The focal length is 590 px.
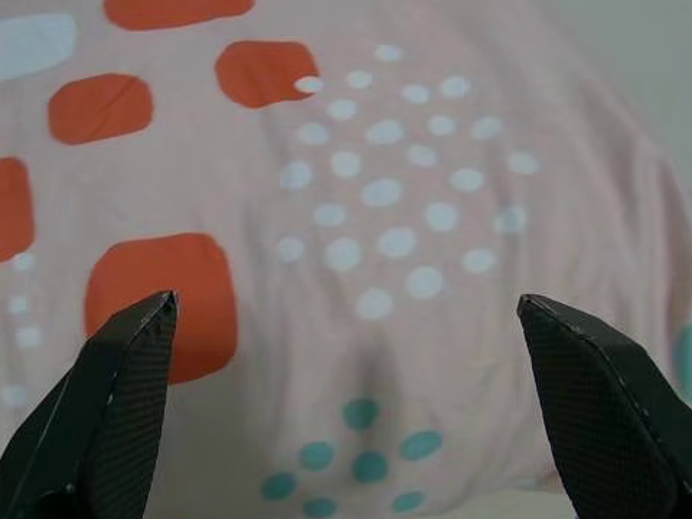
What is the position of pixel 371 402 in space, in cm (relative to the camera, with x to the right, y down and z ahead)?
(0.9, 5.4, 22.5)

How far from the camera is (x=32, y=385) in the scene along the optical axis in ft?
0.642

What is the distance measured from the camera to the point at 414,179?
237 millimetres

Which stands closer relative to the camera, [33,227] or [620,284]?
[33,227]

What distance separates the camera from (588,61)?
277 mm

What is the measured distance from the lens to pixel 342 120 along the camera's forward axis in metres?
0.243

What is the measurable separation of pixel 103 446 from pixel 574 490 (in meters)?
0.070

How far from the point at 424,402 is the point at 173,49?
0.611 ft

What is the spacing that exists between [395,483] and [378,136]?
0.141m

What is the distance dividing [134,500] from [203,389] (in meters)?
0.129

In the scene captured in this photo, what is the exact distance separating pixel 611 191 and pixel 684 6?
383 millimetres

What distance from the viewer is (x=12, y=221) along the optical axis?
0.694 ft

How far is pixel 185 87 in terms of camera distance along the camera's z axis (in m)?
0.242

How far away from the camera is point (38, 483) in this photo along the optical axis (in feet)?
0.206

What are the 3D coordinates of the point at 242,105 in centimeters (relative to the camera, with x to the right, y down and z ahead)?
(-4.4, -6.6, 24.1)

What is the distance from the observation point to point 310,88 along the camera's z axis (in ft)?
0.816

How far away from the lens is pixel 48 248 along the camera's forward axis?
0.209m

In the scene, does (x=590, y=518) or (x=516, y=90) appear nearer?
(x=590, y=518)

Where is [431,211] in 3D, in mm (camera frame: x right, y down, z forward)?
(34, -20, 234)

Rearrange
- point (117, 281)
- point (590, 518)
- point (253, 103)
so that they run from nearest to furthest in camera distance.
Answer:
point (590, 518) < point (117, 281) < point (253, 103)

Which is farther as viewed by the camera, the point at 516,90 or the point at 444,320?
the point at 516,90

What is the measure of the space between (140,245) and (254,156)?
0.189ft

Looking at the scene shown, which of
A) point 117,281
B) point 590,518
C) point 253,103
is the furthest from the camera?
point 253,103
